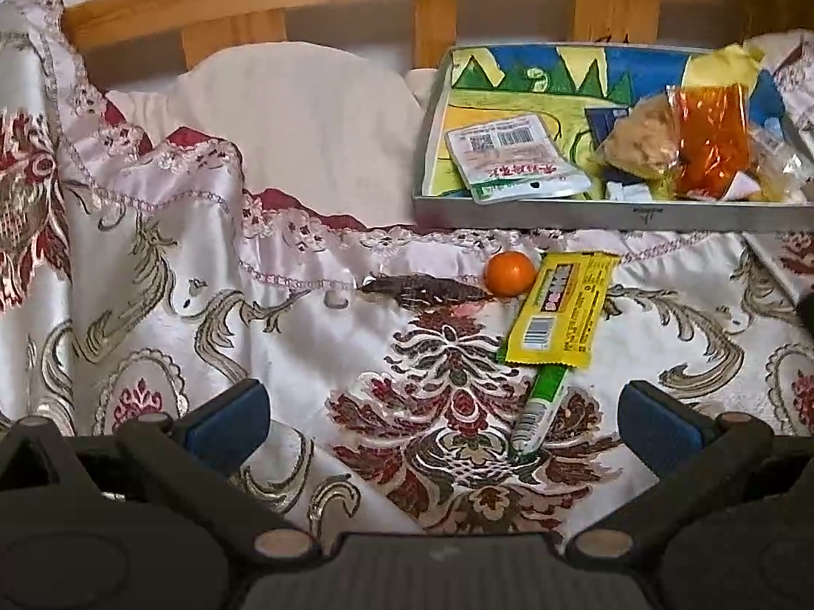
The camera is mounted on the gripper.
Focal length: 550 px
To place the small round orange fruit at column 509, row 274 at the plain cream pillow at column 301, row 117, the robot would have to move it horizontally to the left in the image.
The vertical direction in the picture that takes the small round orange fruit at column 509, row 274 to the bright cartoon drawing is up.
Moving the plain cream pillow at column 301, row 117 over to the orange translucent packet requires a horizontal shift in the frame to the right.
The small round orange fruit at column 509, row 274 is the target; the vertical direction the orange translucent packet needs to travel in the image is down.
